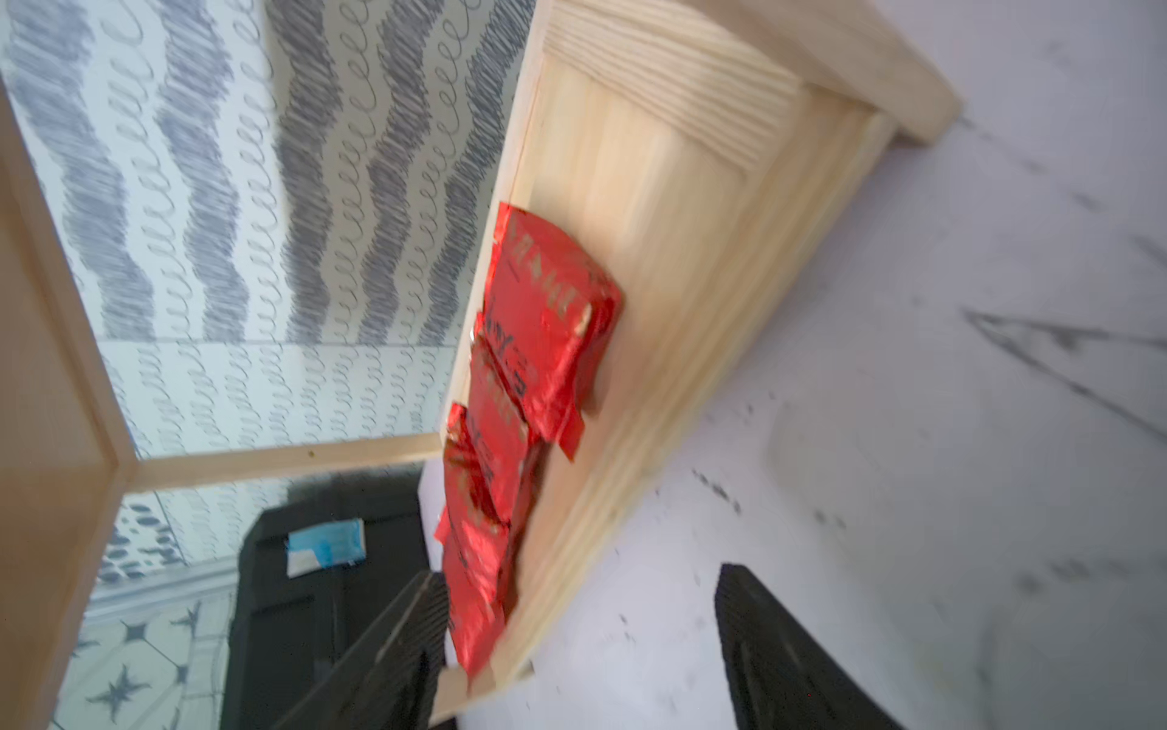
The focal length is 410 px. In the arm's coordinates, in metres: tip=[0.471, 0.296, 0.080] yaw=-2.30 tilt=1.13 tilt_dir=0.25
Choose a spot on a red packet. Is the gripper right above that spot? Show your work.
Red packet: at (504, 439)
Where the gripper would land: (748, 544)
Error right in the picture ≈ -0.082 m
Error up in the picture ≈ 0.024 m
Picture right, in the arm's axes = (cos(yaw), sin(yaw)) = (cos(-2.30), sin(-2.30)) = (-0.666, -0.746)
Picture up, in the arm's axes = (-sin(yaw), cos(yaw)) = (0.746, -0.666)
Move = error right * picture right + error up * picture up = -0.082 * (-0.666, -0.746) + 0.024 * (0.746, -0.666) = (0.073, 0.045) m
New position = tip + move = (0.471, 0.296) + (0.073, 0.045) = (0.544, 0.341) m
Length of the move = sqrt(0.073^2 + 0.045^2) = 0.086 m
Lined up (within 0.02 m)? 0.086 >= 0.02, so no
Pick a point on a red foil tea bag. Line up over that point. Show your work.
Red foil tea bag: at (553, 300)
Where the gripper would land: (748, 544)
Error right in the picture ≈ -0.036 m
Error up in the picture ≈ 0.071 m
Picture right, in the arm's axes = (cos(yaw), sin(yaw)) = (cos(-2.30), sin(-2.30)) = (-0.666, -0.746)
Picture up, in the arm's axes = (-sin(yaw), cos(yaw)) = (0.746, -0.666)
Move = error right * picture right + error up * picture up = -0.036 * (-0.666, -0.746) + 0.071 * (0.746, -0.666) = (0.077, -0.020) m
New position = tip + move = (0.471, 0.296) + (0.077, -0.020) = (0.548, 0.276) m
Length of the move = sqrt(0.077^2 + (-0.020)^2) = 0.080 m
Already lined up (within 0.02 m)? 0.080 >= 0.02, so no
